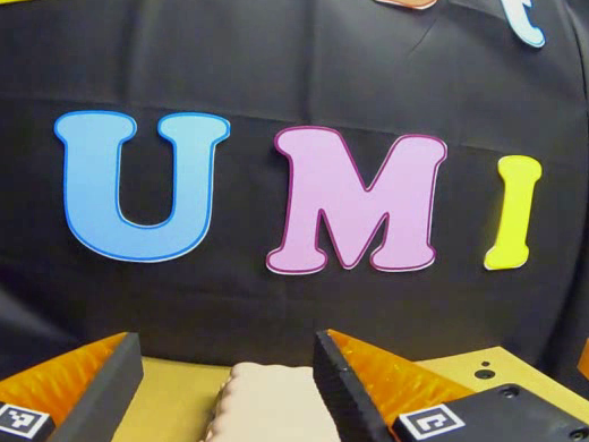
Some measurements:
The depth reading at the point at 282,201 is 56.0 centimetres.
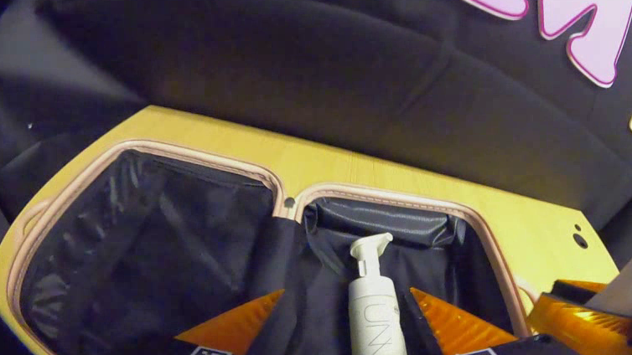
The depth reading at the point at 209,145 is 42.2 centimetres.
